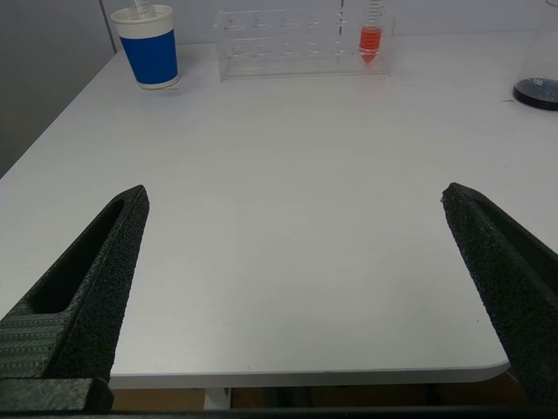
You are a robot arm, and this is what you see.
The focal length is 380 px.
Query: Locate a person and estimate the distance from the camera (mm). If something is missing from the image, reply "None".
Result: None
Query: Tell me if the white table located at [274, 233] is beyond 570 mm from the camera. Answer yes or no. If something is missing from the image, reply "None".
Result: No
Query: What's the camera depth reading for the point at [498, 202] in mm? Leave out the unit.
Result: 321
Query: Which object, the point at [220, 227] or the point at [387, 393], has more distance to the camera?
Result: point at [220, 227]
